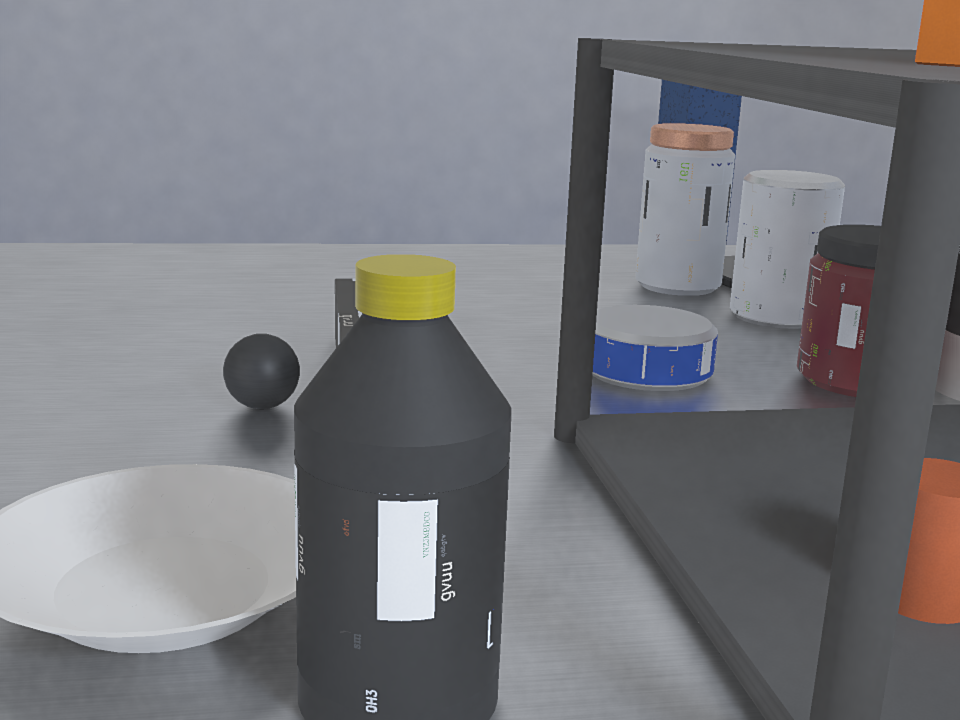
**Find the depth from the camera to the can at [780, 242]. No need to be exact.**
826 mm

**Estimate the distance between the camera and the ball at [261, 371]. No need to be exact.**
615 mm

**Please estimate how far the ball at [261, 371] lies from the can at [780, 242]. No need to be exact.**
411 mm

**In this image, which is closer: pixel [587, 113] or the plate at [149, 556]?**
The plate at [149, 556]

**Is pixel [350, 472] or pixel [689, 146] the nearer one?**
Pixel [350, 472]

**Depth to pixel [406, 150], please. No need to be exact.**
3567 mm

